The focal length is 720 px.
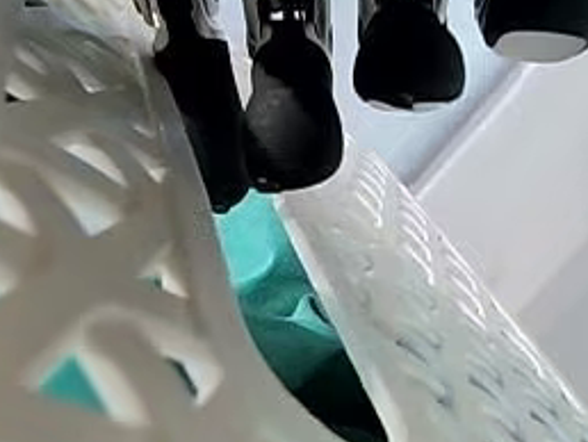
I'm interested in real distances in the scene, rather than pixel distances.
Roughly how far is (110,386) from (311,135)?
0.059 metres

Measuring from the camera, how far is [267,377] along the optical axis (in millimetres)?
78

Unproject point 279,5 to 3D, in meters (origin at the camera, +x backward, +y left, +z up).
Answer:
(-0.118, 0.002, 0.036)

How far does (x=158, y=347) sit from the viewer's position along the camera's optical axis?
0.072 metres

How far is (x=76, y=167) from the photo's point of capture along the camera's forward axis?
80 millimetres

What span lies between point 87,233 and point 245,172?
0.137 feet

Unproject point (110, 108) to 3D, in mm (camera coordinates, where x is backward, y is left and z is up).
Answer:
(-97, 24, 15)

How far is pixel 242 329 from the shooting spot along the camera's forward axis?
8.1 centimetres

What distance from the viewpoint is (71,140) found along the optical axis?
0.274ft

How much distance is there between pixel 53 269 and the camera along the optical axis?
0.228ft

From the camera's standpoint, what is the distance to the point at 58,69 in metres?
0.097

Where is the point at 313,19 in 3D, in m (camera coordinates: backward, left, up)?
(-0.121, -0.003, 0.034)

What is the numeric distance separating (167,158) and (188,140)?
0.013 metres

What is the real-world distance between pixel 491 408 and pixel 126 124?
7.9cm

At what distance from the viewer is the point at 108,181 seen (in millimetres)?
83

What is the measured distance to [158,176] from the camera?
90 millimetres
